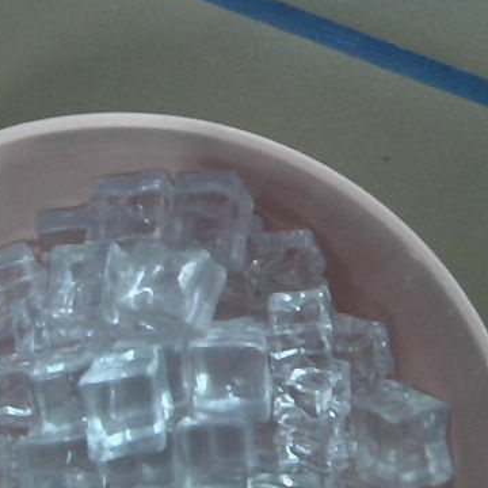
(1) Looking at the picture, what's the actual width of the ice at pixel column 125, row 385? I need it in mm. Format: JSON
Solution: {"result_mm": 25}
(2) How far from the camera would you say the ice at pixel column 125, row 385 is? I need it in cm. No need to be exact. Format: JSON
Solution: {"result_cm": 18}
